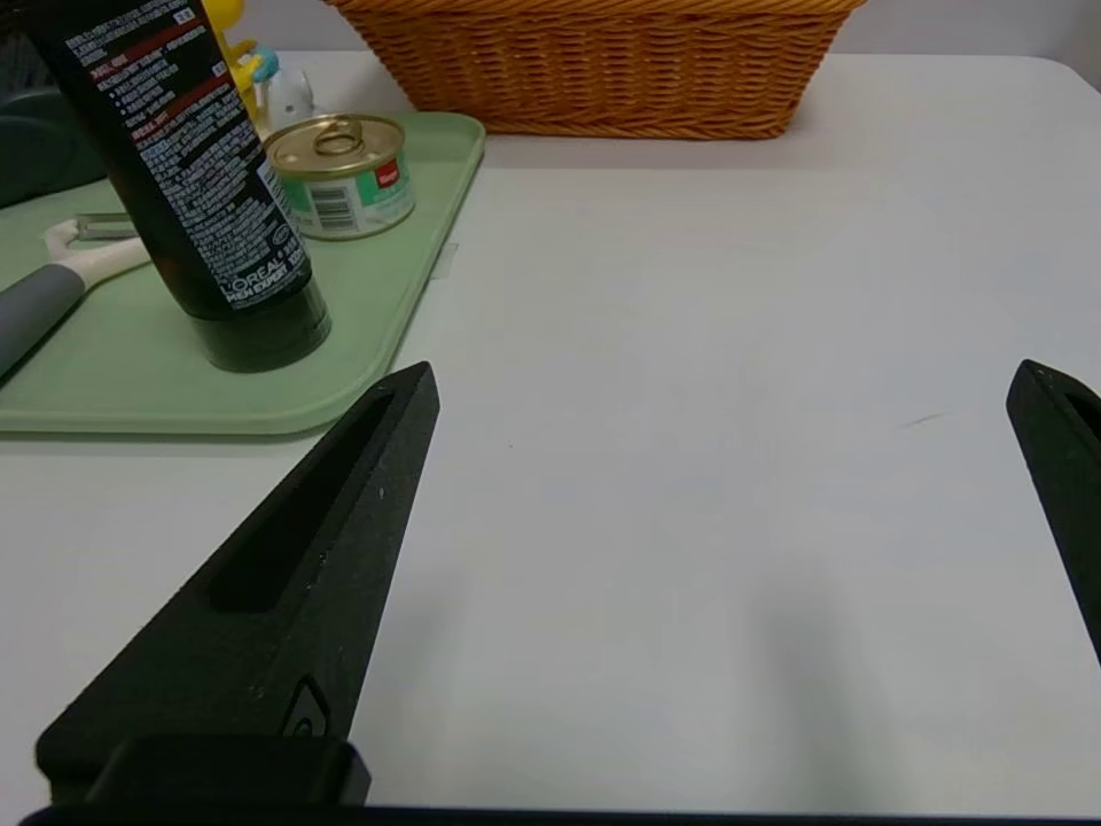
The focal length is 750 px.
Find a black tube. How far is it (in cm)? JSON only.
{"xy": [197, 172], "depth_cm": 23.0}
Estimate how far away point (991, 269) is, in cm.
34.6
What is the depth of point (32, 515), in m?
0.224
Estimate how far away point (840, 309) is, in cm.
31.7
